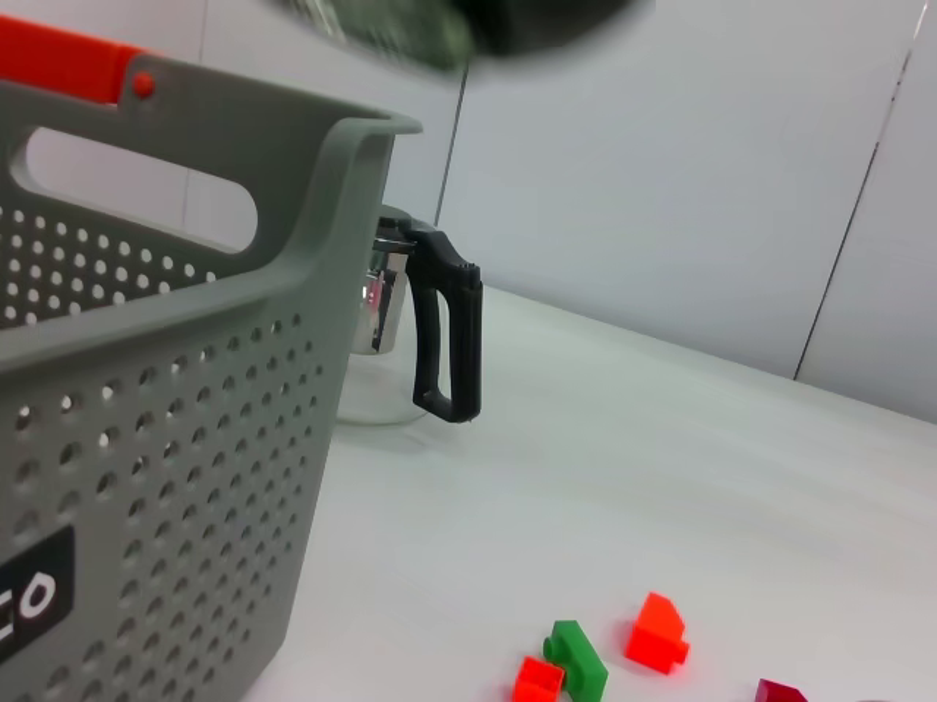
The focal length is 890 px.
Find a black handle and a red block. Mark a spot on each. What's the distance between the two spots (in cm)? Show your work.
Black handle: at (437, 269), depth ≈ 48.9 cm
Red block: at (655, 647), depth ≈ 36.4 cm
Difference in the image plane ≈ 18.9 cm
Depth difference = 48.9 - 36.4 = 12.5 cm
Total distance = sqrt(difference in the image plane^2 + depth difference^2) = sqrt(18.9^2 + 12.5^2) = 22.7 cm
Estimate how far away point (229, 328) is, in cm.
21.0
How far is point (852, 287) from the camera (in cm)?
80.5
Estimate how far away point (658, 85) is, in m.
0.82
